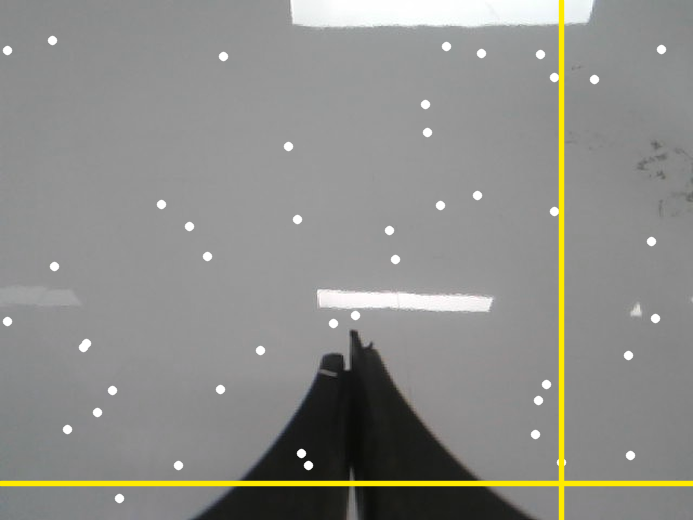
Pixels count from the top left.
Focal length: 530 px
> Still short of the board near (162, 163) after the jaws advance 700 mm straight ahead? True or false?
False
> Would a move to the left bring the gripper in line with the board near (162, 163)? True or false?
True
